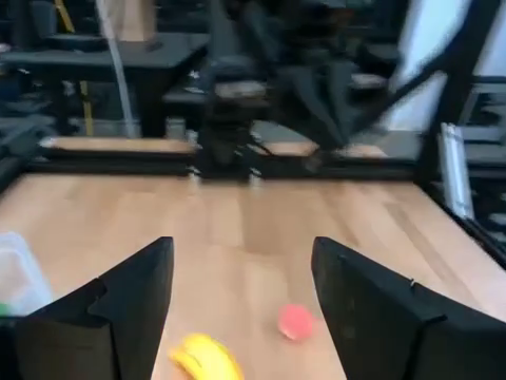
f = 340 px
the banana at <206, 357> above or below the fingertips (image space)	Below
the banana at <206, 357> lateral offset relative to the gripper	Left 1.7 cm
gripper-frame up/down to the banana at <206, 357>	Down 16.9 cm
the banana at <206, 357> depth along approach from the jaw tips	12.3 cm
